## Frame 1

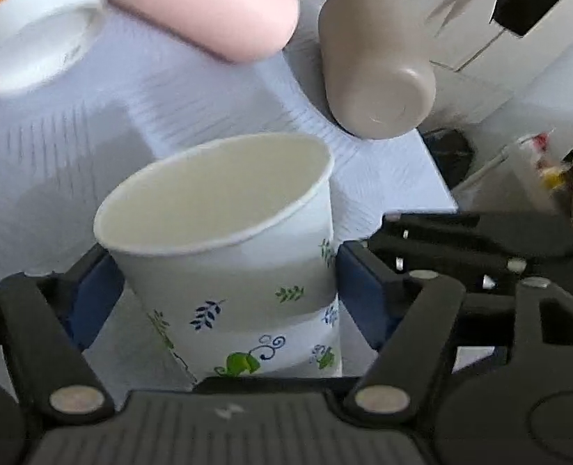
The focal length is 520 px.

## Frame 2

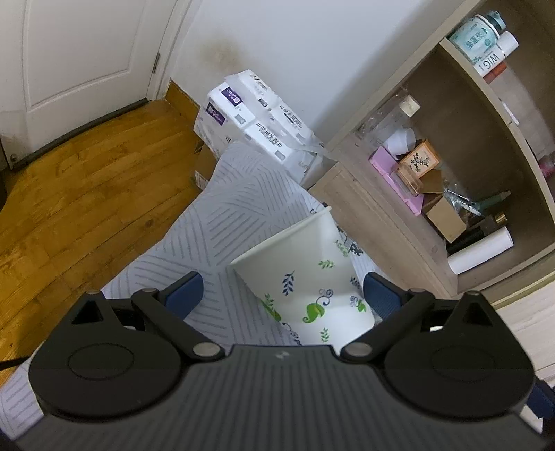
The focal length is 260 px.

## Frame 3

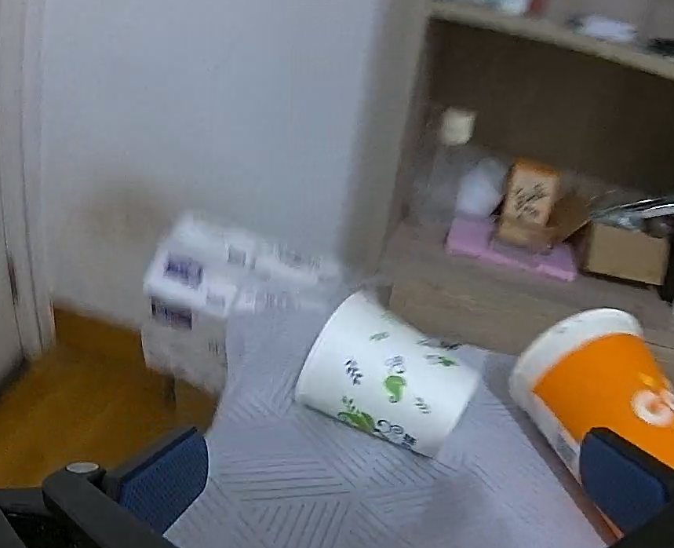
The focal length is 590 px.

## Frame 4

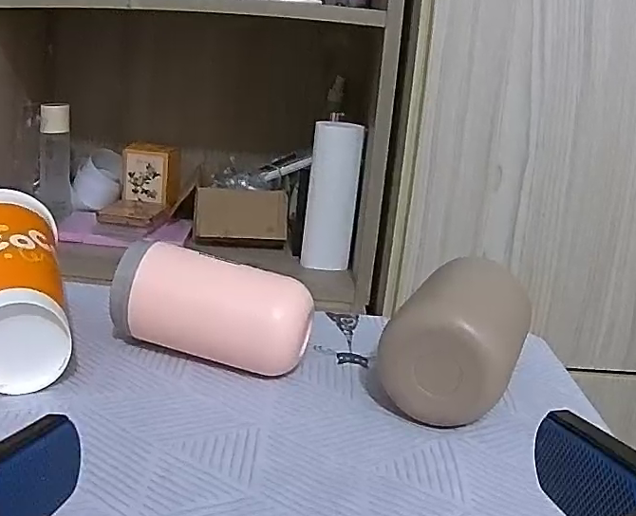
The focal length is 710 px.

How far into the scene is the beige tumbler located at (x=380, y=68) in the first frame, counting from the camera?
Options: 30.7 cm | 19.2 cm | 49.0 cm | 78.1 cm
30.7 cm
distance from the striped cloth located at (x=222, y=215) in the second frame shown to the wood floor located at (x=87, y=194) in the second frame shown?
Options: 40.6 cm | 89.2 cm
89.2 cm
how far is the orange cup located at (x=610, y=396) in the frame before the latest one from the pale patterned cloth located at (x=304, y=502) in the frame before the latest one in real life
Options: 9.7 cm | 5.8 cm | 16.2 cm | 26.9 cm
16.2 cm
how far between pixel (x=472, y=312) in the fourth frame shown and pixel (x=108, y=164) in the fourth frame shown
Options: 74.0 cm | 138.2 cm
74.0 cm
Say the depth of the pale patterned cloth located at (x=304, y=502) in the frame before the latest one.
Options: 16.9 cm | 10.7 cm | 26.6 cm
26.6 cm
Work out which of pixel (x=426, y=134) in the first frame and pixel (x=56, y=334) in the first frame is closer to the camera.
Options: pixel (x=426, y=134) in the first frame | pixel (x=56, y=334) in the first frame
pixel (x=56, y=334) in the first frame
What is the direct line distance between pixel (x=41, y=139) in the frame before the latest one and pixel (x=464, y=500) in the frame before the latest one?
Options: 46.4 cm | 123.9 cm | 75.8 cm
123.9 cm
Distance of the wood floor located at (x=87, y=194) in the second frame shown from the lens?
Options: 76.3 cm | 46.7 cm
76.3 cm
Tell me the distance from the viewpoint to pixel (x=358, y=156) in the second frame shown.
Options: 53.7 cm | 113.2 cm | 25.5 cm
53.7 cm
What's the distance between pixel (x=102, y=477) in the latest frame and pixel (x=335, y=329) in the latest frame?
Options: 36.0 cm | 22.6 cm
22.6 cm
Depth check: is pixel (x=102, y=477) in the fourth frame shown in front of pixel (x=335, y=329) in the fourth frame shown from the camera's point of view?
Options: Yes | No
Yes
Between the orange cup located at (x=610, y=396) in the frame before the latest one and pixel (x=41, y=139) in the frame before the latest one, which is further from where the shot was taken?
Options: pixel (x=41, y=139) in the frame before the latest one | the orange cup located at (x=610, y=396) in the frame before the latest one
pixel (x=41, y=139) in the frame before the latest one
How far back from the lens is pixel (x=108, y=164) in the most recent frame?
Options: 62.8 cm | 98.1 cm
98.1 cm
